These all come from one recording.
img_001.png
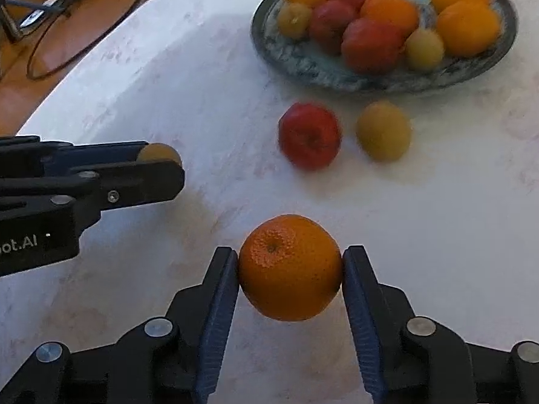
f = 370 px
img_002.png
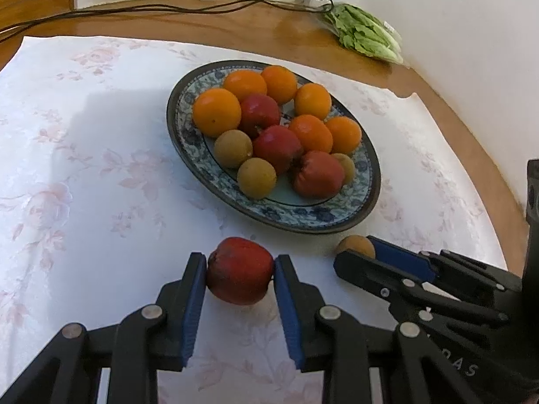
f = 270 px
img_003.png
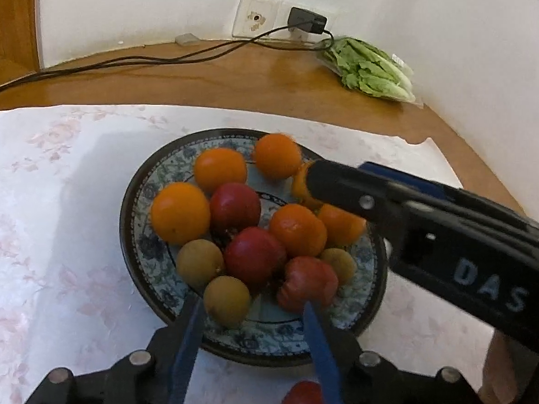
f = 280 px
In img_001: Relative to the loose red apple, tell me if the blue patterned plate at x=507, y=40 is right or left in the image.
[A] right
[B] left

[A]

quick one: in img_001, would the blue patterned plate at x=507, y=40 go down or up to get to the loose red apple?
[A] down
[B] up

[A]

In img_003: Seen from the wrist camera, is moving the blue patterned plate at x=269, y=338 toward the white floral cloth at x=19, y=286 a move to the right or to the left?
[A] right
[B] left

[B]

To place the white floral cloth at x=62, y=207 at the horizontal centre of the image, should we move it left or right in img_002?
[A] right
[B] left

[A]

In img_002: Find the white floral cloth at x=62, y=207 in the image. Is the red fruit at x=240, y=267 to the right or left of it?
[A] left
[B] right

[B]

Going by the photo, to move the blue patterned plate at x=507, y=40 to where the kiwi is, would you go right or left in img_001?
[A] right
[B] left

[B]

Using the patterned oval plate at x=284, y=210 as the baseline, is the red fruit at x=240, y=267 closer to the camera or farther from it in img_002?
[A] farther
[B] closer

[B]

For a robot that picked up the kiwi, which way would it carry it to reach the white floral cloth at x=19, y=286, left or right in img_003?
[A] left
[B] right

[A]

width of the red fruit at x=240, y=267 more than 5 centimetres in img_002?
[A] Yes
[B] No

[B]

